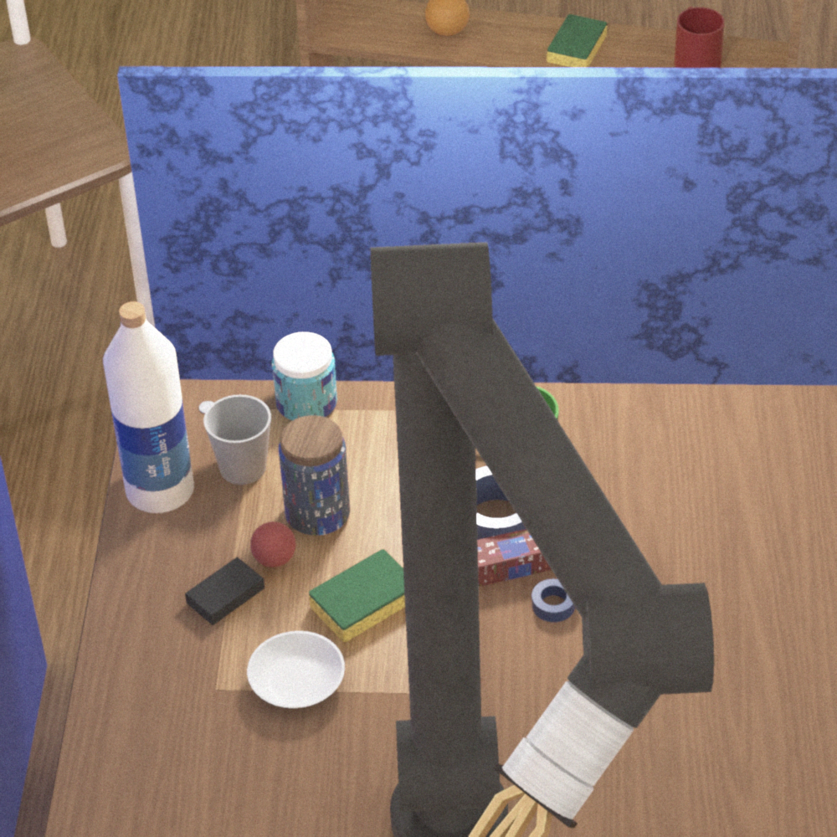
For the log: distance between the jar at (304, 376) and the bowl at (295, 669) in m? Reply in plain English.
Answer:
A straight line from the jar at (304, 376) to the bowl at (295, 669) would be 0.42 m long.
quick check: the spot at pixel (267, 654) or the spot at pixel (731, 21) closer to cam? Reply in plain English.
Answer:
Depth-wise, of the spot at pixel (267, 654) and the spot at pixel (731, 21), the nearer is the spot at pixel (267, 654).
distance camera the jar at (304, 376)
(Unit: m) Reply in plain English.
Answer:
Measured from the camera, the jar at (304, 376) is 3.00 m away.
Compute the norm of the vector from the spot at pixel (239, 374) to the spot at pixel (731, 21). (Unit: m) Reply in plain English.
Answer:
The 3D distance between the spot at pixel (239, 374) and the spot at pixel (731, 21) comes to 1.72 m.
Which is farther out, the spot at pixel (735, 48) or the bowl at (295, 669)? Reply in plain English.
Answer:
Of the spot at pixel (735, 48) and the bowl at (295, 669), the one farther from the camera is the spot at pixel (735, 48).
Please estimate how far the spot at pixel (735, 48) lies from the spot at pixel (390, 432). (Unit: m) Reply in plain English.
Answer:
The 3D distance between the spot at pixel (735, 48) and the spot at pixel (390, 432) comes to 1.43 m.
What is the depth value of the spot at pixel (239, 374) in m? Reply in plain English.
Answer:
The spot at pixel (239, 374) lies at roughly 3.48 m from the camera.
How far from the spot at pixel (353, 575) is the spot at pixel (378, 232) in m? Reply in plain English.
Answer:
Taking depth into account, the spot at pixel (378, 232) and the spot at pixel (353, 575) are 0.63 m apart.
